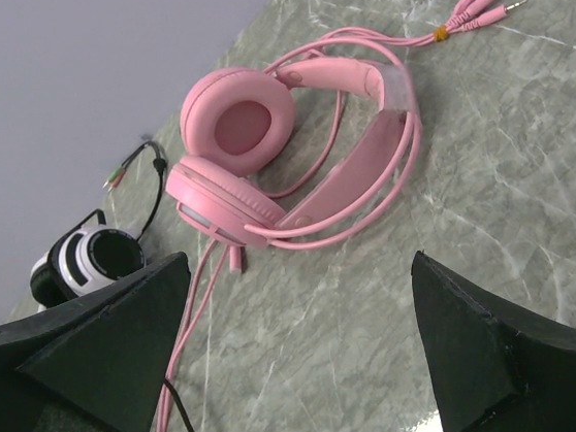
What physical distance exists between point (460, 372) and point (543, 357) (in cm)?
3.9

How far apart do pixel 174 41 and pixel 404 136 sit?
1.369 feet

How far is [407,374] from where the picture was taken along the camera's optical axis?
24.8 cm

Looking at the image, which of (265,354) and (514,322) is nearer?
(514,322)

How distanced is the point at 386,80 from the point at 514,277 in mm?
156

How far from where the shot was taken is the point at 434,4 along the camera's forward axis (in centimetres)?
34.0

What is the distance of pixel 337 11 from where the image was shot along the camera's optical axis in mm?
433

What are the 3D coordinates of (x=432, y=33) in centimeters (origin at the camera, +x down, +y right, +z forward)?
(-15.3, 12.1, 33.1)

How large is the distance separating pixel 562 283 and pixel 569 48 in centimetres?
15.3

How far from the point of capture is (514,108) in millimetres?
259

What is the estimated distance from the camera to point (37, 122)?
0.588m

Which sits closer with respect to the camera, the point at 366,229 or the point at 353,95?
the point at 366,229

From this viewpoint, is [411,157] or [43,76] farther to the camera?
[43,76]

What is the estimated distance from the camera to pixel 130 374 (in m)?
0.106

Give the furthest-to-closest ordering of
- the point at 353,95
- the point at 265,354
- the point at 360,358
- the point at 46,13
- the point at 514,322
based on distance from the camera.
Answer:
1. the point at 46,13
2. the point at 353,95
3. the point at 265,354
4. the point at 360,358
5. the point at 514,322

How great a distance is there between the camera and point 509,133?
255 mm

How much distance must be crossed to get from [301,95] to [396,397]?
30.1cm

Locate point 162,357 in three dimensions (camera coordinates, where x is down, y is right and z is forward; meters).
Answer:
(0.043, -0.038, 0.127)

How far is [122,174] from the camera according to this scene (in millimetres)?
675

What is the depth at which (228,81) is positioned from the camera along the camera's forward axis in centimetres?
34.2

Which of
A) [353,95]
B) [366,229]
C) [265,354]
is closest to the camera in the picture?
[366,229]

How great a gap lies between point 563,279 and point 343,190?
0.476ft

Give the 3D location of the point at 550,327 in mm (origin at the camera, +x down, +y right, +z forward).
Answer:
(23, 54, 79)
